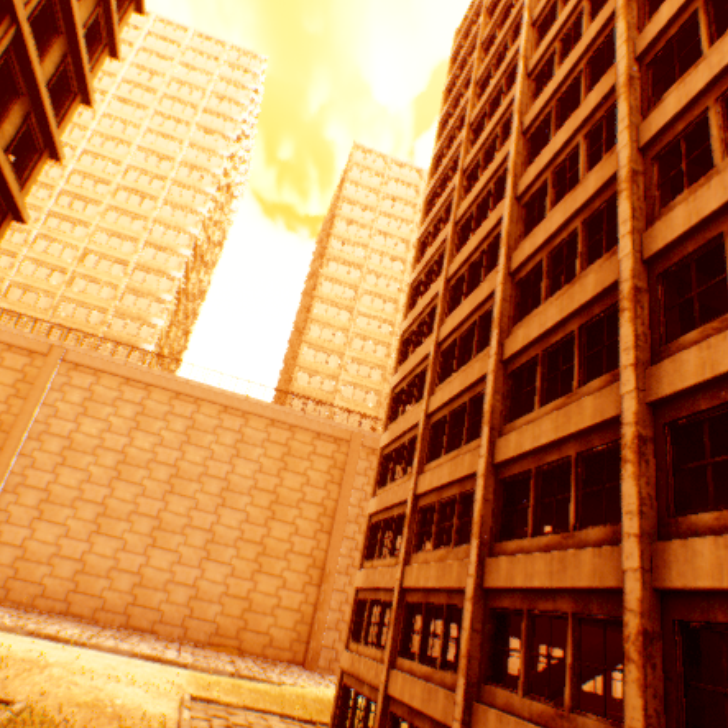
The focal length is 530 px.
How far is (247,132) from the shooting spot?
2863 inches

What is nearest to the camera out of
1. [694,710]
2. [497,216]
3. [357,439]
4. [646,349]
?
[694,710]

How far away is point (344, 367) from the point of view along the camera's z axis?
188 ft

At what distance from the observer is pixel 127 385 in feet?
133

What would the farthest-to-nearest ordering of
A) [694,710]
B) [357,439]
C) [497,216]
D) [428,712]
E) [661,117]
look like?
[357,439], [497,216], [428,712], [661,117], [694,710]

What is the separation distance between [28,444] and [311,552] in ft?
73.9

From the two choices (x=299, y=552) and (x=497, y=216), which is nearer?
(x=497, y=216)

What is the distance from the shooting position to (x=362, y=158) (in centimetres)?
7056

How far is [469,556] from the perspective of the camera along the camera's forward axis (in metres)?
12.9

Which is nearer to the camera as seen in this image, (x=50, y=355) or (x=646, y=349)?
(x=646, y=349)

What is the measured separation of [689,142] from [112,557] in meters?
39.1

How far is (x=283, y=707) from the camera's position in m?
23.9

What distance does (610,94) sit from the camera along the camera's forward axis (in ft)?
46.3

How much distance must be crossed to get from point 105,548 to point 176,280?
2961cm

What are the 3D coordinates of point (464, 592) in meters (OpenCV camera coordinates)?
(2.48, 5.77, 13.15)

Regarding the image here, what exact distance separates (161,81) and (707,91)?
69895mm

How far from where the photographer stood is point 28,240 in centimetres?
5191

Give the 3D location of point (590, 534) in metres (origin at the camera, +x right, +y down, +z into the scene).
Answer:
(4.06, 3.11, 9.65)

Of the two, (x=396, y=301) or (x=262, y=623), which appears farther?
(x=396, y=301)

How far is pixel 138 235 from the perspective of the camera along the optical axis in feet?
184

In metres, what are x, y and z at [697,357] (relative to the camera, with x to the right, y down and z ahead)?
(5.16, -0.08, 8.55)

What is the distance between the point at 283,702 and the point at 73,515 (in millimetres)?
20945

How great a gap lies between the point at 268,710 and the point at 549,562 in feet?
61.7
